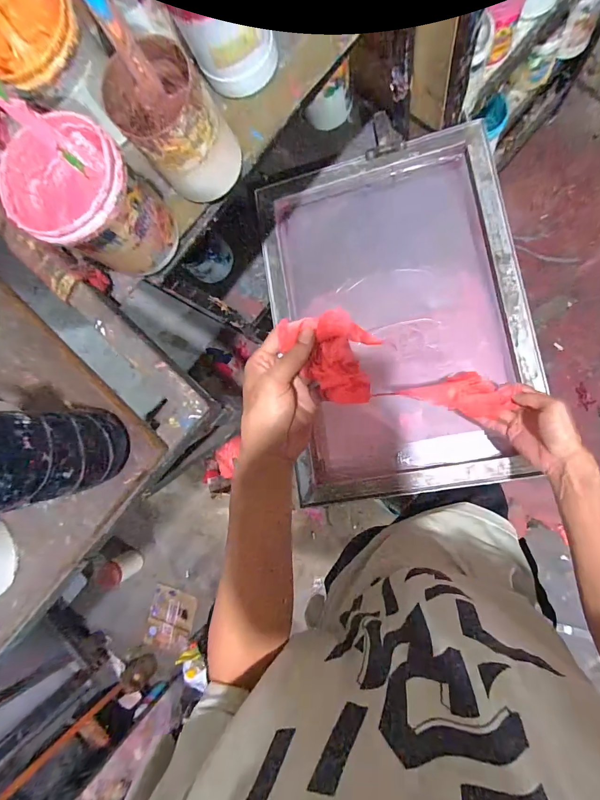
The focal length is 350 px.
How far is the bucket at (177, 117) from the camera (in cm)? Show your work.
Opposite edges: (115, 53), (220, 199)
Physical span ≈ 20.9 cm
Span in the image = √((220 − 115)² + (199 − 53)²) = 180 px
Distance from the camera = focal length × physical span / span in the image = 350 × 20.9 / 180 = 40.6 cm
